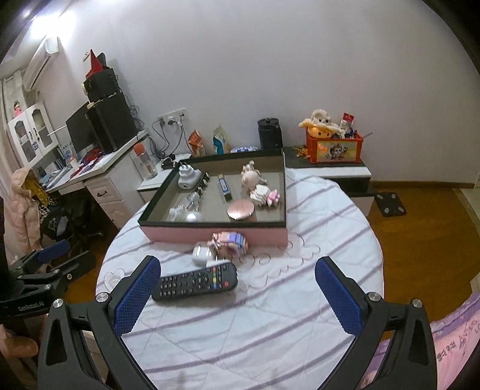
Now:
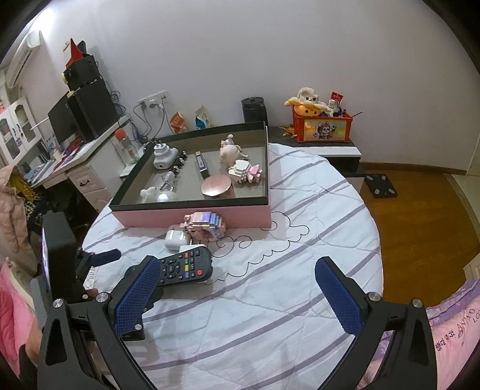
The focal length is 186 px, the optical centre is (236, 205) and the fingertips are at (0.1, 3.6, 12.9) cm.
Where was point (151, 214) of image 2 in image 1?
[179, 231]
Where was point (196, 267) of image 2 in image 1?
[223, 280]
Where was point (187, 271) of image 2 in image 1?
[215, 282]
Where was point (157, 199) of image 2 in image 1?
[185, 219]
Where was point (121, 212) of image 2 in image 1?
[149, 227]
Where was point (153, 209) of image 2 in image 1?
[181, 227]
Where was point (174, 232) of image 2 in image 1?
[200, 248]
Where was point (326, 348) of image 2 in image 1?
[331, 349]
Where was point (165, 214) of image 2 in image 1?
[192, 231]
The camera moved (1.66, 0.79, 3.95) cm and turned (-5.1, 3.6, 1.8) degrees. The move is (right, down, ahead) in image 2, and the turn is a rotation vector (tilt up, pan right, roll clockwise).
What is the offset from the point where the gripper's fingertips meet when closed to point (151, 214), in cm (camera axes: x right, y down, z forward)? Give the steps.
Match in image 1: (179, 231)
Lens distortion: too large to triangulate
Estimated depth ≈ 27.4 cm
Right of the camera ≈ -13.5 cm
Down from the camera ≈ 1.3 cm
From the fingertips = (right, down, depth) - fingertips = (-13.5, 1.3, 27.4) - (0.1, 3.6, 12.9) = (-13.6, -2.3, 14.5) cm
Between the fingers? no
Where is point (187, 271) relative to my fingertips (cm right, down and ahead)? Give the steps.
Match in image 1: (215, 282)
Lens distortion: too large to triangulate
Estimated depth ≈ 20.5 cm
Right of the camera ≈ -5.8 cm
Down from the camera ≈ 7.8 cm
From the fingertips = (right, down, depth) - fingertips = (-5.8, 7.8, 20.5) - (0.1, 3.6, 12.9) = (-5.9, 4.2, 7.6) cm
Between the fingers? no
